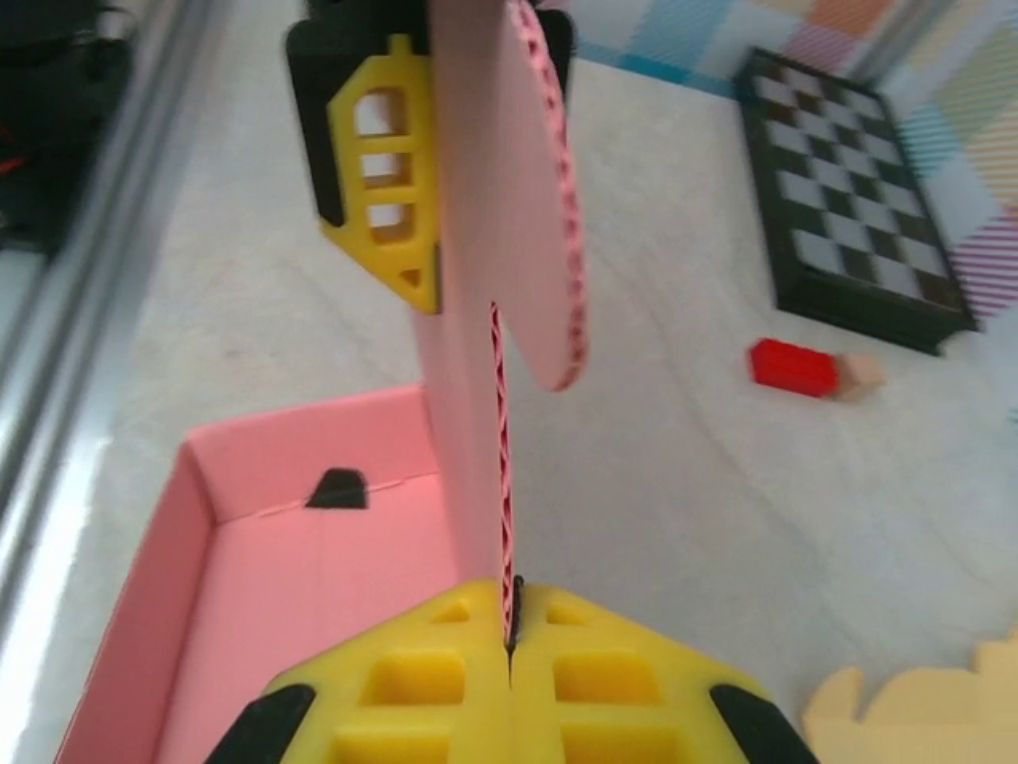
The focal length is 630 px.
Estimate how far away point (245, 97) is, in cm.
47.7
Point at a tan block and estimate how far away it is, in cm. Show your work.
Location: (861, 374)
Edges: (839, 377), (883, 377)
Apparent span = 883 - 839 = 44 px
Real span: about 3.5 cm
Depth = focal length * real span / apparent span = 630 * 3.5 / 44 = 50.1 cm
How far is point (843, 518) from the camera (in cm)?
44.1
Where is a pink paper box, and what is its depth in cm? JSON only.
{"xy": [248, 581], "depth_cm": 23.1}
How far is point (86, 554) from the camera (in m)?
0.293
